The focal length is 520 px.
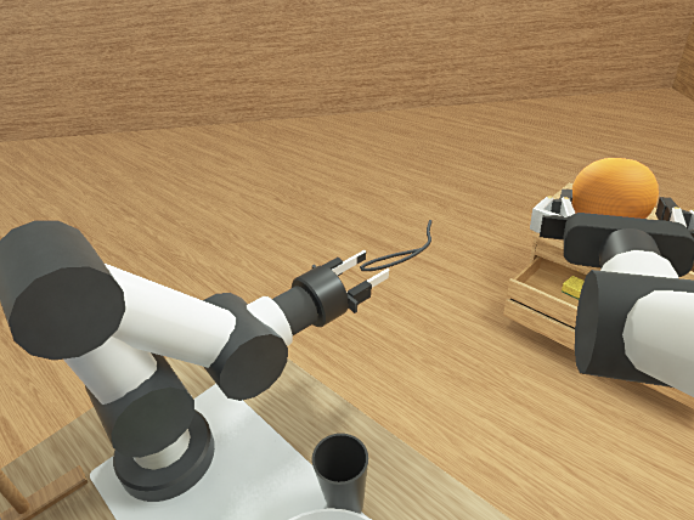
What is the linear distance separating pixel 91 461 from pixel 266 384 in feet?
0.964

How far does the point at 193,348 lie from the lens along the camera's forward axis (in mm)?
616

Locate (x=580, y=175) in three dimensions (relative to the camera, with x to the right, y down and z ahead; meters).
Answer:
(0.250, -0.090, 0.568)

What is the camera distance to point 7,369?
2.038 m

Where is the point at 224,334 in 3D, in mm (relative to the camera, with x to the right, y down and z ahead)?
(-156, 96, 645)

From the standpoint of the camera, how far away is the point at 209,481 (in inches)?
27.59

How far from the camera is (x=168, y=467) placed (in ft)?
2.240

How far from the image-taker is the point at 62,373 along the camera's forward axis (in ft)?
6.581

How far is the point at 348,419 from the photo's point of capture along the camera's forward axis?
772 mm

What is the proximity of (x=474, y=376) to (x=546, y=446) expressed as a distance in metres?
0.335

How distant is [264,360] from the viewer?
676mm

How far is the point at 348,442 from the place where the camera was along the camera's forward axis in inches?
25.02

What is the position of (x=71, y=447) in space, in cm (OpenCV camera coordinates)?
(-41.6, 28.5, 75.6)

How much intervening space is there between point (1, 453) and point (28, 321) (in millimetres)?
1668

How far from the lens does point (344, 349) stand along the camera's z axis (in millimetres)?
2029
